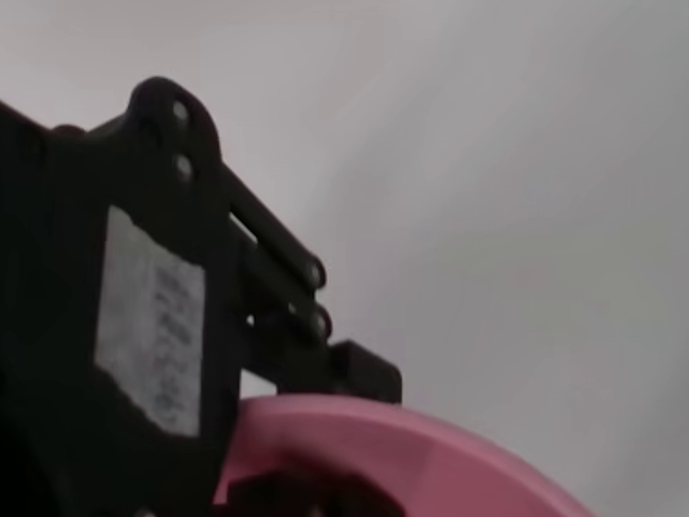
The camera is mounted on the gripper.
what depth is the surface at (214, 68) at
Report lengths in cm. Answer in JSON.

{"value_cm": 16.6}

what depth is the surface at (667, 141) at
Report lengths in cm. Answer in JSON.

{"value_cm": 14.3}

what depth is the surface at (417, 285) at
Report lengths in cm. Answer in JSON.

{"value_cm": 15.2}

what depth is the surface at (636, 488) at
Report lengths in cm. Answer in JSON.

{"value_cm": 13.7}

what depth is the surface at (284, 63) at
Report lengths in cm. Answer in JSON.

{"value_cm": 16.3}

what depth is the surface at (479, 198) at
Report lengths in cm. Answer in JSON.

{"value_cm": 15.0}

